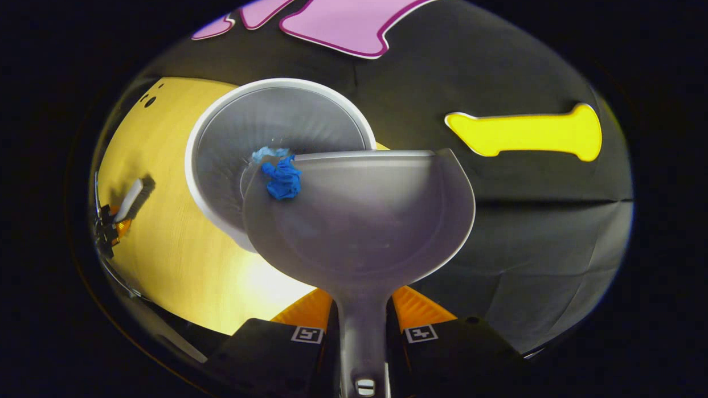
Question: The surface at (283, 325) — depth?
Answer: 6 cm

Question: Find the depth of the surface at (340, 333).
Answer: 7 cm

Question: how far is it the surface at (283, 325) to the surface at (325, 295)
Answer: 5 cm

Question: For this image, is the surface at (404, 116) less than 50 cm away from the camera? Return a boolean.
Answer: True

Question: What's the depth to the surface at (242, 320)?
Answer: 30 cm

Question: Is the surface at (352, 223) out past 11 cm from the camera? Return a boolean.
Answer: True

